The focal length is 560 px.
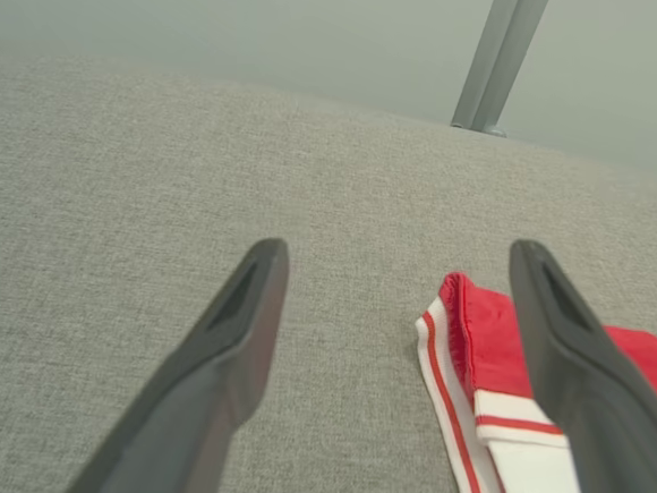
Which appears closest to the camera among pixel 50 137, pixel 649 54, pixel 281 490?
pixel 281 490

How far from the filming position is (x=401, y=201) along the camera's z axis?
0.311 m

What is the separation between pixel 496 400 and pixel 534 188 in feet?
0.633

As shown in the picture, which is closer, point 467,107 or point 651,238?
point 651,238

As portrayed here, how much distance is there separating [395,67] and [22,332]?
60.0cm

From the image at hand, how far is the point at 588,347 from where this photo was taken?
3.16 inches

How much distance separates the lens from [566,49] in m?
0.668

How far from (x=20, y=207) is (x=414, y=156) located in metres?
0.222

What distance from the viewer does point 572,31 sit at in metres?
0.653

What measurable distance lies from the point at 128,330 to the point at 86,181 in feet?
0.312

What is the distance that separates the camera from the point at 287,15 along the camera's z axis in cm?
66.1

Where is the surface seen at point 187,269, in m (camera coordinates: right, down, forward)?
(-0.059, 0.009, 0.240)

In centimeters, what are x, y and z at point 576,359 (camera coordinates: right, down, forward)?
(3.7, 1.7, 8.0)

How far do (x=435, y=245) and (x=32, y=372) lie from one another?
0.184 metres

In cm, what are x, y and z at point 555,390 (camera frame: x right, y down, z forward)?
(3.5, 2.2, 8.4)

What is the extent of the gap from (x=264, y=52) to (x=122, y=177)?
18.13 inches

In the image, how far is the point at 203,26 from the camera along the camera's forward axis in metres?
0.669

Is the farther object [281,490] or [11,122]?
[11,122]

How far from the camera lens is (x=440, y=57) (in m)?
0.700

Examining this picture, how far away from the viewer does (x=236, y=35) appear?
2.220ft

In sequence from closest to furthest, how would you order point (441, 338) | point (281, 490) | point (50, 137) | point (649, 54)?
point (281, 490), point (441, 338), point (50, 137), point (649, 54)

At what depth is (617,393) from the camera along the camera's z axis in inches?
2.91
